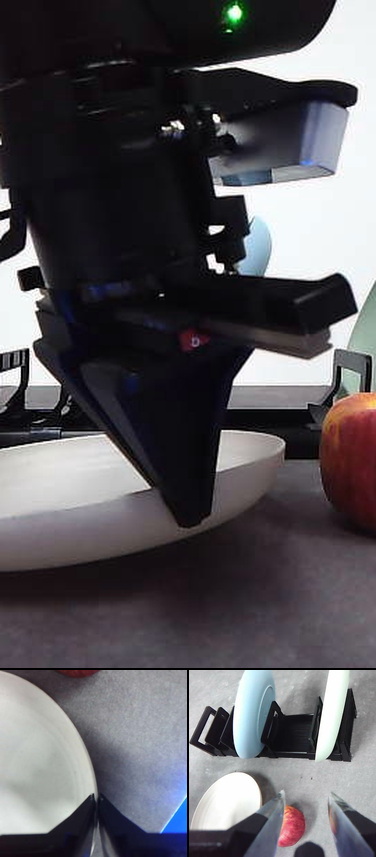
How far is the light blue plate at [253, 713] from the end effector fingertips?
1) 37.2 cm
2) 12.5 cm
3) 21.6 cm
3
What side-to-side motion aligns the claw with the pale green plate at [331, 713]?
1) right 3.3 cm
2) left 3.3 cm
1
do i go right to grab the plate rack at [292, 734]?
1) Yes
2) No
2
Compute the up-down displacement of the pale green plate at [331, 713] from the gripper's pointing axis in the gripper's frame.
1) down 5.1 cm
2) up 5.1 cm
2
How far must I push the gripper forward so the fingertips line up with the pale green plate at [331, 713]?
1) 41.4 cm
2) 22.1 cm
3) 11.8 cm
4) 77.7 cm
3
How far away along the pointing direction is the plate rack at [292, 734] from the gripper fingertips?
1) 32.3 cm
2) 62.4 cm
1
